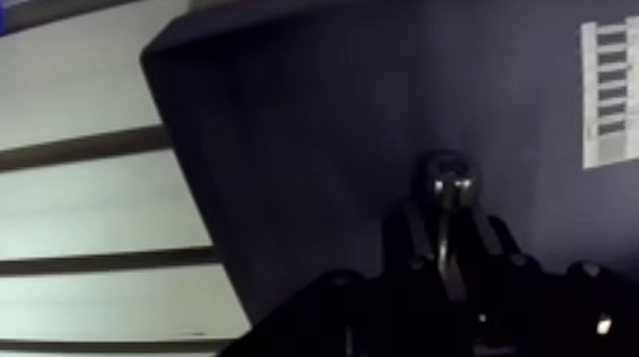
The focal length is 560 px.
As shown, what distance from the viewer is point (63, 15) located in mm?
158

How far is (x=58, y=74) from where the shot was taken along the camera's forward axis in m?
0.165

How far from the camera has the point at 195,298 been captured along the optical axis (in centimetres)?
21.4

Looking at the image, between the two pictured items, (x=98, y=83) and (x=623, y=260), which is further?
(x=623, y=260)

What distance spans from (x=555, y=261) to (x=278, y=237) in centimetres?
10.0

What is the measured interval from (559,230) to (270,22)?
0.119 meters

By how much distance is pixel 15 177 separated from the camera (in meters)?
0.187

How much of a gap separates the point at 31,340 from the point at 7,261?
0.048m

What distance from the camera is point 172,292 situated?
0.213 meters

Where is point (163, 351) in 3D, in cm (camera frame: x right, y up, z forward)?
(-7.1, -7.8, 23.6)

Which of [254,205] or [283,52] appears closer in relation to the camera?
[283,52]

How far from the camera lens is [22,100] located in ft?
0.558

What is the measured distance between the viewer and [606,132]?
0.529ft

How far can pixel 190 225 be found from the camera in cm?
19.4

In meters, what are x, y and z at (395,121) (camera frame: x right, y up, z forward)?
(0.022, 0.017, 0.162)

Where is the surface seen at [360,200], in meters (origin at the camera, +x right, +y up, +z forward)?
(0.013, -0.007, 0.177)

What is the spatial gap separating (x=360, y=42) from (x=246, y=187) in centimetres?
5.6

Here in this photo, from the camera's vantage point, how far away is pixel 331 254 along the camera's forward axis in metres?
0.188

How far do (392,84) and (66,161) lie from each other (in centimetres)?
11.7

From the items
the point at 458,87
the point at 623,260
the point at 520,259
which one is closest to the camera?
the point at 520,259

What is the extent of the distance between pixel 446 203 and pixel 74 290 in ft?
0.511

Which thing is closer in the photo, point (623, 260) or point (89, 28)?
point (89, 28)

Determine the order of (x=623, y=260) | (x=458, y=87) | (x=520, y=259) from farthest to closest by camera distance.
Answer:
1. (x=623, y=260)
2. (x=458, y=87)
3. (x=520, y=259)
